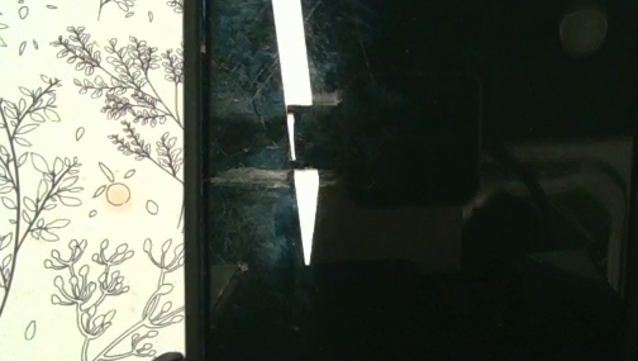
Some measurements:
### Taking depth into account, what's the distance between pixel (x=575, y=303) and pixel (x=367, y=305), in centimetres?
Around 3.4 cm, point to point.

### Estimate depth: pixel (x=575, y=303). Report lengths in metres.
0.083 m from the camera.

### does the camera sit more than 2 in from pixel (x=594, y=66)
Yes.

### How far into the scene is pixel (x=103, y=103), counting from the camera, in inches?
Its depth is about 9.4 in.

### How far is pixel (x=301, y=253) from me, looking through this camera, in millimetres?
I'd estimate 87 mm.

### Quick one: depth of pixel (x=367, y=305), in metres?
Pixel (x=367, y=305) sits about 0.087 m away.

